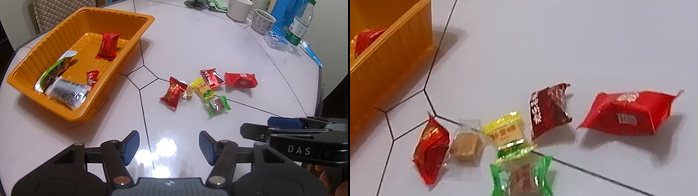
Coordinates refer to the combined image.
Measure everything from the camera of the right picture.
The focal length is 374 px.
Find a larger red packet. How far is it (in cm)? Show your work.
Pixel: (630, 113)
Endpoints: (630, 92), (630, 136)
Apparent span = 136 - 92 = 44 px
Real span ≈ 3.1 cm
Depth = focal length · real span / apparent span = 374 · 3.1 / 44 = 26.4 cm
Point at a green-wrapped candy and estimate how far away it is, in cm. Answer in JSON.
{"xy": [523, 181], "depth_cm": 25.1}
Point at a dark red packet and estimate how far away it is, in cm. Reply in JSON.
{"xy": [550, 108], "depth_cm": 27.8}
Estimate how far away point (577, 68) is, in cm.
32.1
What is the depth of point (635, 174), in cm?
24.5
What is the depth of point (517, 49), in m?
0.36
